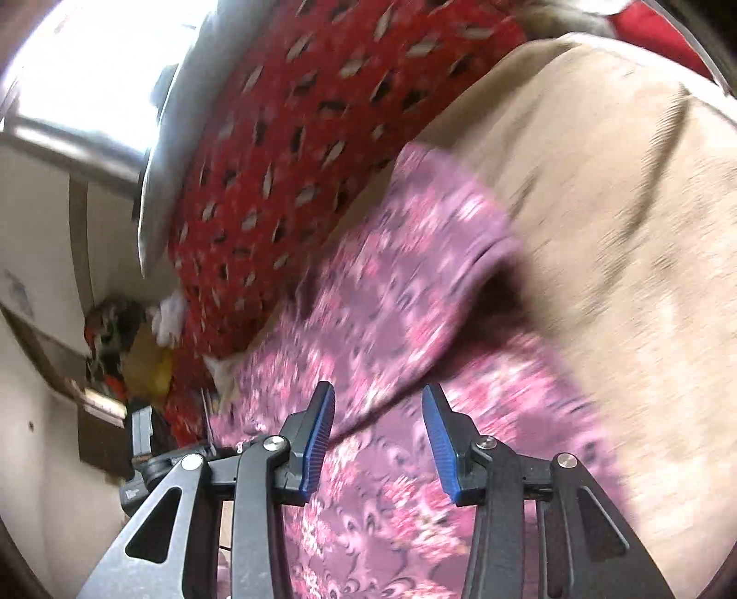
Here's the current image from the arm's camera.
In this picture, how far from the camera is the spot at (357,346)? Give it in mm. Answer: 218 millimeters.
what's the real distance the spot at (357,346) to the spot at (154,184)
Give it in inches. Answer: 17.3 inches.
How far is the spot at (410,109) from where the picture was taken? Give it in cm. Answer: 31.1 centimeters.
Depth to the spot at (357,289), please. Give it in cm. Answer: 24.4 centimeters.
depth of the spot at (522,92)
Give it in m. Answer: 0.159 meters.
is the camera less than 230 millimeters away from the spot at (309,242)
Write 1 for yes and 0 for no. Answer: 0
